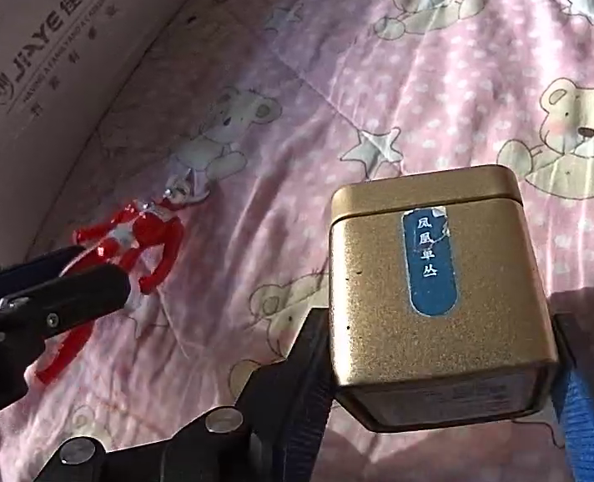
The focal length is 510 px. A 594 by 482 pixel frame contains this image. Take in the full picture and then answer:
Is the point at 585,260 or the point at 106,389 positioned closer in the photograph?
the point at 585,260

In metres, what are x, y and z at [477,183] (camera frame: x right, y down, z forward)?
(0.041, -0.013, 0.111)

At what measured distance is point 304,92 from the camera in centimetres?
25.1

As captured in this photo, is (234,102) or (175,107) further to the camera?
(175,107)

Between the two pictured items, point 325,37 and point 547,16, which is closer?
point 547,16

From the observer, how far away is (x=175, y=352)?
0.213 metres

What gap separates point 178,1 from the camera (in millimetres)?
358

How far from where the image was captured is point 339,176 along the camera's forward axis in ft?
0.707

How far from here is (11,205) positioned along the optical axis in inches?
11.24

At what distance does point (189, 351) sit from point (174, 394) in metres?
0.019

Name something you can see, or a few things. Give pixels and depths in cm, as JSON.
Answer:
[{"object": "gold square tin", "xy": [436, 295], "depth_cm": 10.0}, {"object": "box wall", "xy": [53, 70], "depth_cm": 28.9}]

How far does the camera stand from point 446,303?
0.324 ft

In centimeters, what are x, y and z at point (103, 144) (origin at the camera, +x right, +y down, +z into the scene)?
(-12.7, -5.7, 31.2)

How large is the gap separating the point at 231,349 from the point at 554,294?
0.401 feet

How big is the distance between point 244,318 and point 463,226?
11.9 centimetres

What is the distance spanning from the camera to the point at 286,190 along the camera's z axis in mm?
226

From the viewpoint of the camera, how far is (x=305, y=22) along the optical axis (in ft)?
0.924

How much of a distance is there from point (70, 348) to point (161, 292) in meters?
0.055
